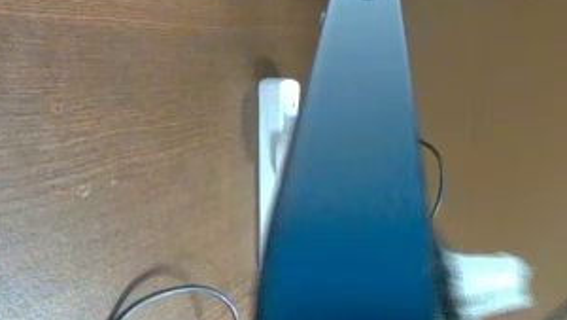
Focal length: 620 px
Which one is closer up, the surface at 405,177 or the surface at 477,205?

the surface at 405,177

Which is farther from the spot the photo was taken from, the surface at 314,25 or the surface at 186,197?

the surface at 314,25

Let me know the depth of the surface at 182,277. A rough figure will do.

52 centimetres

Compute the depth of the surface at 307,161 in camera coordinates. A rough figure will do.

7 centimetres

